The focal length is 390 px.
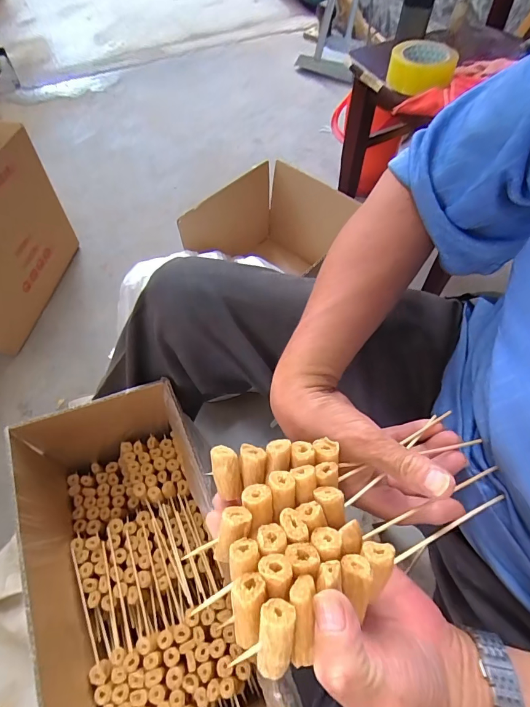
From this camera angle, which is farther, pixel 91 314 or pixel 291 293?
pixel 91 314

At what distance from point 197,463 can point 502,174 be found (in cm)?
38.9

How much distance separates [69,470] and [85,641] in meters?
0.227

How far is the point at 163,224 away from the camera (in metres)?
1.116

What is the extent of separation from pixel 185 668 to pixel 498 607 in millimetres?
343

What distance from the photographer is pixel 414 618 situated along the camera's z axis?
0.234 meters

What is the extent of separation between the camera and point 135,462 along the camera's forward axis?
1.845ft

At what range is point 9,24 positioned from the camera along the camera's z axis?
1.336m

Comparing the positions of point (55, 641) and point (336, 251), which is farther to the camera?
point (55, 641)

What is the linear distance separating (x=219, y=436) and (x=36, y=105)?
47.99 inches

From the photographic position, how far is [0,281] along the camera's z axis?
0.783 metres

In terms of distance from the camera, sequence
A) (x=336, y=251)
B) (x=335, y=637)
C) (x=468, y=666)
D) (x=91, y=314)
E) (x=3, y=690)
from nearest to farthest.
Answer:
1. (x=335, y=637)
2. (x=468, y=666)
3. (x=336, y=251)
4. (x=3, y=690)
5. (x=91, y=314)

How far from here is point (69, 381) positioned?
852mm

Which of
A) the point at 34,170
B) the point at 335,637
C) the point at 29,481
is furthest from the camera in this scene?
the point at 34,170

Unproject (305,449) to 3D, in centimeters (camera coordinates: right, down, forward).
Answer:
(2.8, 6.6, 27.0)

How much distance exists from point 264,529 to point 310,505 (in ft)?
0.104

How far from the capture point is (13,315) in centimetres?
83.8

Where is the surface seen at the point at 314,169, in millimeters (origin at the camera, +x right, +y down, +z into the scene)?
(169, -628, 1334)

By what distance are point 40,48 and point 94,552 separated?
5.162 ft

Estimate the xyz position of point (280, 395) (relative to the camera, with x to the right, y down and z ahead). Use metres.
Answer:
(0.012, 0.033, 0.307)

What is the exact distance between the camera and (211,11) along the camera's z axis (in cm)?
220.7

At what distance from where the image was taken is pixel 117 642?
19.04 inches
